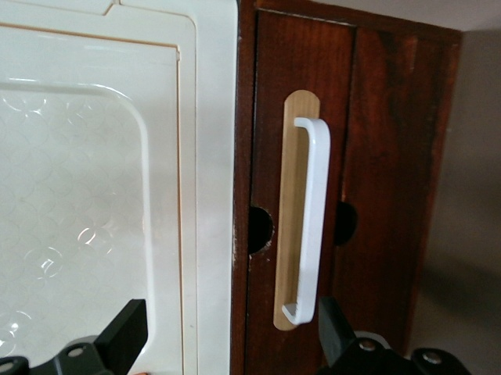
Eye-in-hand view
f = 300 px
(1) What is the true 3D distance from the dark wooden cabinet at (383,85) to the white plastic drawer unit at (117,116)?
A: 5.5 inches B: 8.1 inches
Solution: B
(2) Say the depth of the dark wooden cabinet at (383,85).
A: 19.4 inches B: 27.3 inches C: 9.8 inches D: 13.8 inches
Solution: C
